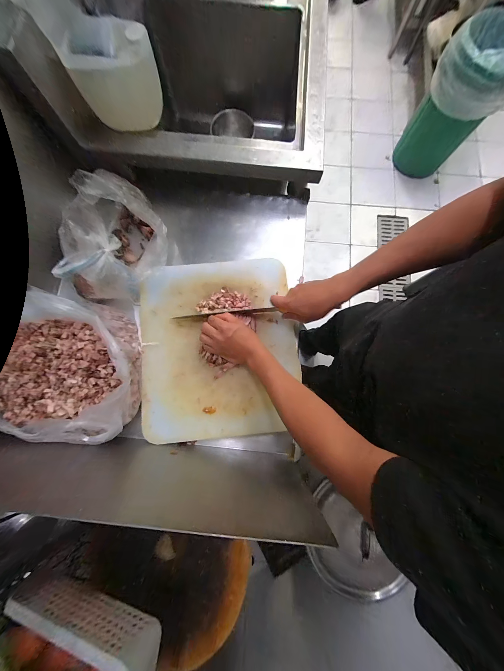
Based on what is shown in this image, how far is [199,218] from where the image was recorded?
0.538 metres

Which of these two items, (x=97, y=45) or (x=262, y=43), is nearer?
(x=97, y=45)

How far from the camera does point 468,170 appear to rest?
1.426 m

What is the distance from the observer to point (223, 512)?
377 millimetres

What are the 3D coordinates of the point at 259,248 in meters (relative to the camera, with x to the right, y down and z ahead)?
(0.019, -0.238, 0.582)

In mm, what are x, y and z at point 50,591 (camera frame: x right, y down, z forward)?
(-302, 385, 321)

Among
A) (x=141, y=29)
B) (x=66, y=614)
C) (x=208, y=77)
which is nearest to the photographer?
(x=66, y=614)

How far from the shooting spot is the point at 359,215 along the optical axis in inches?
56.45

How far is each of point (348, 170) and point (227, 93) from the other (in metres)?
0.977

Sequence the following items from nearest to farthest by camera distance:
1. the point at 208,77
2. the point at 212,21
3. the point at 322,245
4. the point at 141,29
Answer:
the point at 141,29, the point at 212,21, the point at 208,77, the point at 322,245

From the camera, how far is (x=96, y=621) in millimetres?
292

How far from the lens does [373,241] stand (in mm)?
1377

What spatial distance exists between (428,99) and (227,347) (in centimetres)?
194.8

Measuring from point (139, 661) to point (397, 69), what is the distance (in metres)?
3.059

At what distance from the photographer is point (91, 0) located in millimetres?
438

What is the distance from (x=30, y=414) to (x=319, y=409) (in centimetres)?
52.0

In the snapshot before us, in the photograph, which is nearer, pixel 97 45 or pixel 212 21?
pixel 97 45

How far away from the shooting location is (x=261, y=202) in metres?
0.567

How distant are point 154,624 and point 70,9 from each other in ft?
3.597

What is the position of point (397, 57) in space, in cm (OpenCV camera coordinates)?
(110.2, -210.6, 162.0)

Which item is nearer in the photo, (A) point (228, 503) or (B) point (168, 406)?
(A) point (228, 503)

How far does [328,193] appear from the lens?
144.7 cm

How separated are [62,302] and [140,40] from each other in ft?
1.839
